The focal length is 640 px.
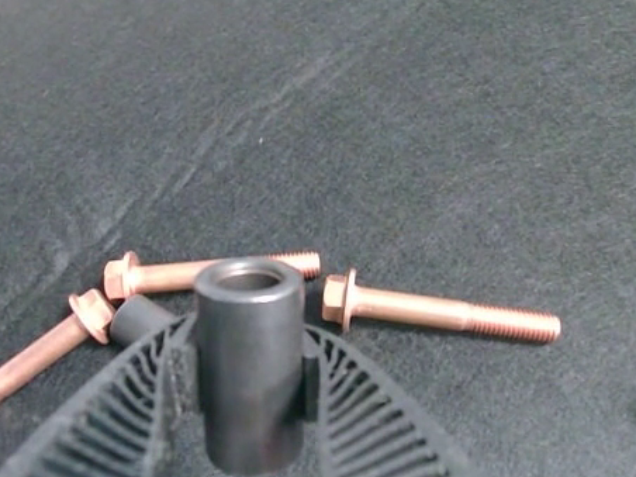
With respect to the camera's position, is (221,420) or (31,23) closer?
(221,420)

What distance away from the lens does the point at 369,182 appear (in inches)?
10.03

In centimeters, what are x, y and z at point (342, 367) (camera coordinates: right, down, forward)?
(0.4, 2.3, 11.5)

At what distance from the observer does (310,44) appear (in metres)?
0.290

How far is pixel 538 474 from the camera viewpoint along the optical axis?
0.201 meters

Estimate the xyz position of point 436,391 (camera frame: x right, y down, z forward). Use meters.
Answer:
(0.039, 0.050, 0.215)

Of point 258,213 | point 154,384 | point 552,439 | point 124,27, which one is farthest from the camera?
point 124,27

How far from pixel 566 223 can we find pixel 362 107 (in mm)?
92

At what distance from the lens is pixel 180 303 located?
0.757 feet

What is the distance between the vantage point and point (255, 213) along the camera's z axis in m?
0.252

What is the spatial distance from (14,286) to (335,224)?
128 millimetres

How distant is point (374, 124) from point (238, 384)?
0.570 ft

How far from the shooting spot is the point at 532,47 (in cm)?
27.8

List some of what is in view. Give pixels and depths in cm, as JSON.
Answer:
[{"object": "upright sleeve", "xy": [249, 387], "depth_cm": 11.4}]

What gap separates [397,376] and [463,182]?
8.1cm

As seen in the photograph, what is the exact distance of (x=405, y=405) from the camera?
10.3 cm

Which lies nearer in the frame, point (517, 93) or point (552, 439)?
point (552, 439)

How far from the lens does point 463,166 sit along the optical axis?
10.01 inches
